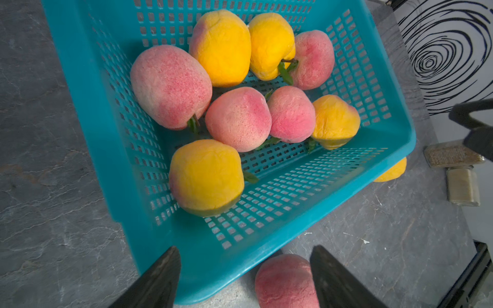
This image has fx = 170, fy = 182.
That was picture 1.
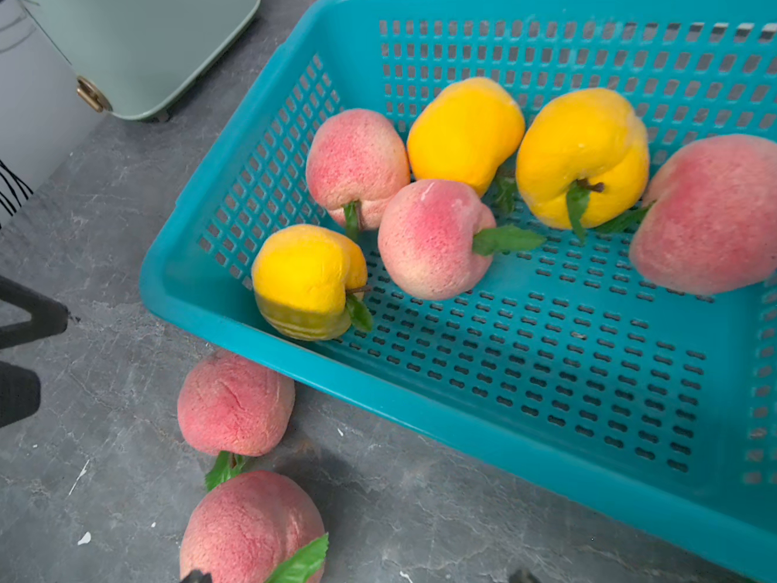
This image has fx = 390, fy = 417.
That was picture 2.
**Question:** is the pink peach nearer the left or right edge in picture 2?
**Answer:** right

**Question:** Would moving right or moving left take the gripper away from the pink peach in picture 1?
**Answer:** right

